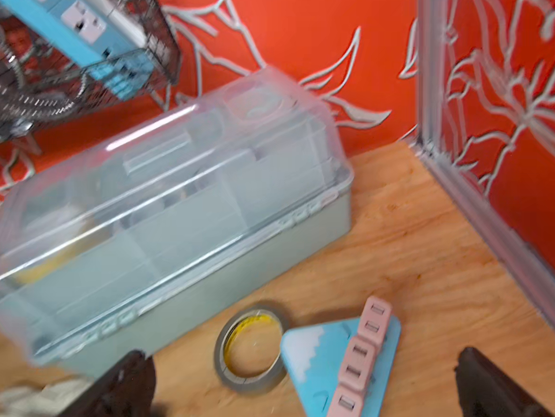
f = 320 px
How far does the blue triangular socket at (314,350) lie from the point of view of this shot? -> 344 millimetres
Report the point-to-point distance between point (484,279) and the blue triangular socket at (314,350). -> 227 millimetres
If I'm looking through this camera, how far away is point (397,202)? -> 501 millimetres
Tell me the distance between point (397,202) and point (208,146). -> 313 millimetres
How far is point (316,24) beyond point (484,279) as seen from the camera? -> 89 millimetres
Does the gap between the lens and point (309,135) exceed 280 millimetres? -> yes
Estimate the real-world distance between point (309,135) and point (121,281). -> 254 millimetres
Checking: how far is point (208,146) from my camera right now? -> 361 millimetres
